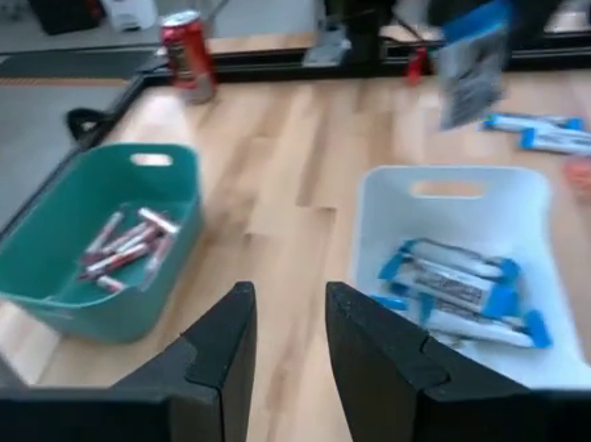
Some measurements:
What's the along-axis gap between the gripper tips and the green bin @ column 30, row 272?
Still 10.4 in.
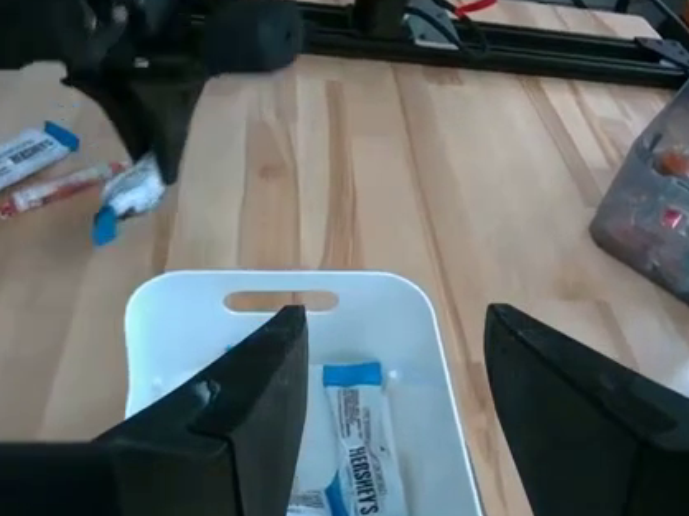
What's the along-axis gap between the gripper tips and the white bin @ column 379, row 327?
Still 6.0 in.
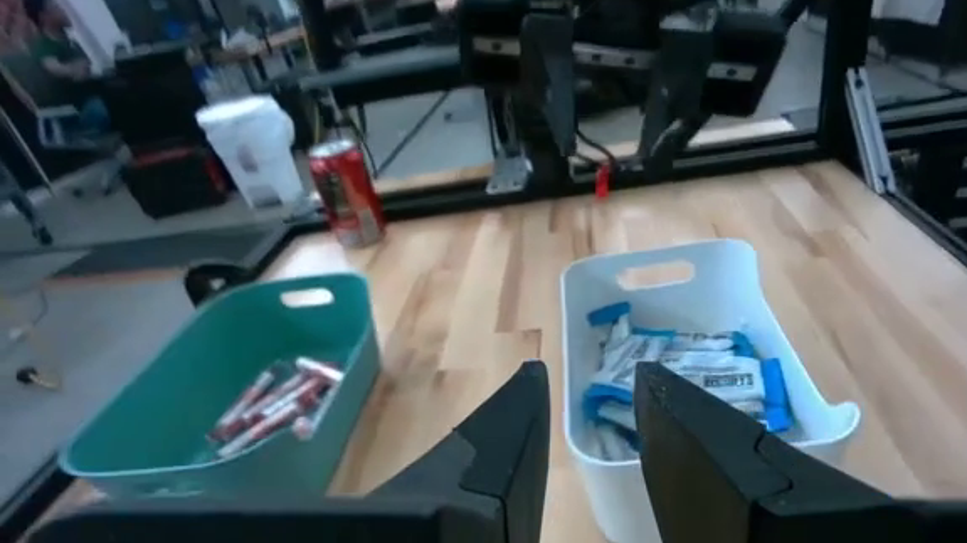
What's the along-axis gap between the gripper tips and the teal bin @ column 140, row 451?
Still 8.2 in.
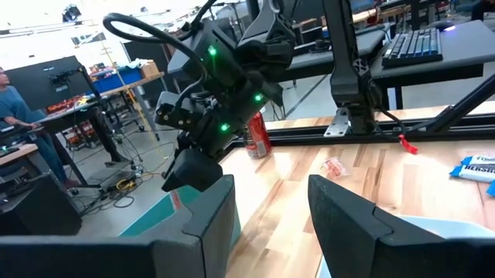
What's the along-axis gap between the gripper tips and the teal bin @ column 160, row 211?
Still 10.7 in.
